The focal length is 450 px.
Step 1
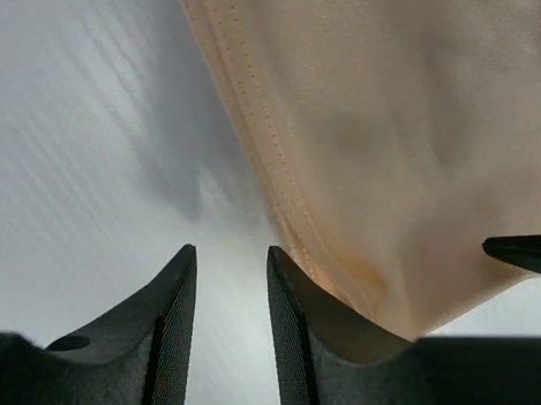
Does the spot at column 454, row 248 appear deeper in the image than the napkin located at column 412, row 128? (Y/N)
Y
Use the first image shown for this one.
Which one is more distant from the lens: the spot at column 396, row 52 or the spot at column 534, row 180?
The spot at column 534, row 180
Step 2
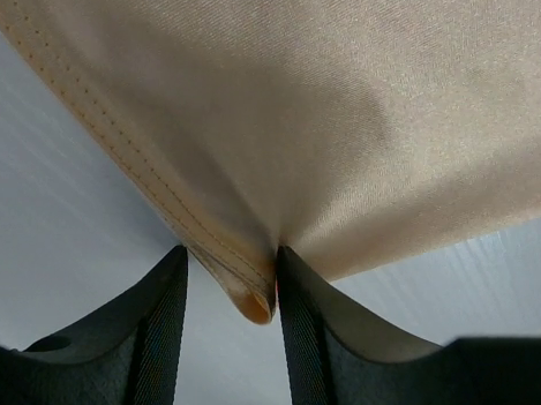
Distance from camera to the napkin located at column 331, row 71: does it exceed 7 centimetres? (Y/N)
Y
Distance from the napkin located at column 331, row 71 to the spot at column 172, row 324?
7.3 centimetres
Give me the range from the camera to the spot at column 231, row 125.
11.8 centimetres
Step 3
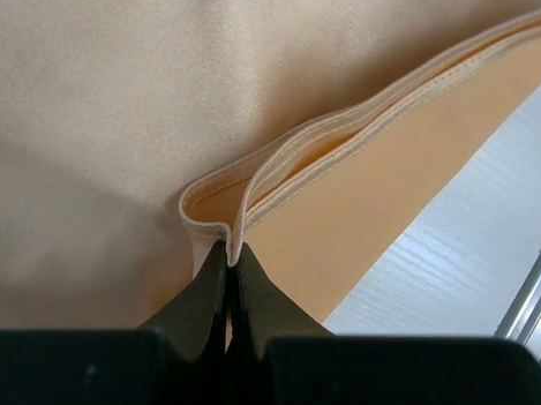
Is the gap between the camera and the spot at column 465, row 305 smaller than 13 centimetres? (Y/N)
N
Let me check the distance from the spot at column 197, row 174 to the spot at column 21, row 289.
7.1 centimetres
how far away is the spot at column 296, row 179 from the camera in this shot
16.2 centimetres
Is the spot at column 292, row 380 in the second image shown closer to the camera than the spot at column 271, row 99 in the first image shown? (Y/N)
Y
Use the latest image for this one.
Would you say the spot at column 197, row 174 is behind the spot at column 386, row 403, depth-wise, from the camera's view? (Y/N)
Y
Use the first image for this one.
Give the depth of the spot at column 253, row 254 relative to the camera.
17.1 centimetres
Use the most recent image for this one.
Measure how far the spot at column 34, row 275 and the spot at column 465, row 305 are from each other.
20.8 centimetres
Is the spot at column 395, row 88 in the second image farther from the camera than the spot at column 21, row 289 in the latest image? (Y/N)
N
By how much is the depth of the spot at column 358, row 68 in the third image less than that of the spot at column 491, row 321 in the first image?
2.7 centimetres
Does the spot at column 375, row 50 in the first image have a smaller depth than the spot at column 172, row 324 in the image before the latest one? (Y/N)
N
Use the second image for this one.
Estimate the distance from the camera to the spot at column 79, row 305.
16.3 centimetres
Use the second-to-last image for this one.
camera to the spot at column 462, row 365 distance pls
3.6 centimetres
